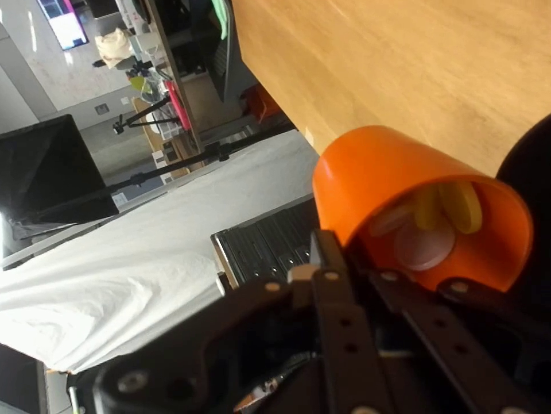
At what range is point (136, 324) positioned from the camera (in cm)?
260.5

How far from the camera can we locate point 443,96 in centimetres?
30.1

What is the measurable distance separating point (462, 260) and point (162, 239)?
2046 mm

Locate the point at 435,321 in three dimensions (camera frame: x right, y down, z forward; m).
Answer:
(0.037, 0.027, 0.100)

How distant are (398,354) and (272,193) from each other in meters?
2.050

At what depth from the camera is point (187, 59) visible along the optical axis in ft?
9.836

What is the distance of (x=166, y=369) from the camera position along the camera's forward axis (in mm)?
88

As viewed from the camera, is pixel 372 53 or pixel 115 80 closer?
pixel 372 53

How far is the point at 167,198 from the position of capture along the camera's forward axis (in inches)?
76.23

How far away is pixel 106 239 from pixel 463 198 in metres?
2.004

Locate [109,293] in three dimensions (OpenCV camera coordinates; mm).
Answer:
(-921, 479, 2294)

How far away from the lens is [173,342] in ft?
0.314

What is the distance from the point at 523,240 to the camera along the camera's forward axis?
163 millimetres

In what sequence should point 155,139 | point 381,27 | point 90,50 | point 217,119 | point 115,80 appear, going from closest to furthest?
1. point 381,27
2. point 155,139
3. point 217,119
4. point 90,50
5. point 115,80

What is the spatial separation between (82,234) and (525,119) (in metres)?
1.972

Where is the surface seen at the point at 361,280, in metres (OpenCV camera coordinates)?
(0.028, 0.024, 0.137)

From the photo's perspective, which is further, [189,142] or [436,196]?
[189,142]

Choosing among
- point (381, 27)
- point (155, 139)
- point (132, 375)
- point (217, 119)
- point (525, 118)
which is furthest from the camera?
point (217, 119)

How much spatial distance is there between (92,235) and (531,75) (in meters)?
1.964

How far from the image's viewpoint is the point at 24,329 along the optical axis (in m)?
2.183

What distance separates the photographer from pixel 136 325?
8.576 ft

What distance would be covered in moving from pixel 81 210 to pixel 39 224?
14.1 centimetres

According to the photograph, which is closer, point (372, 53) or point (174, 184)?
point (372, 53)
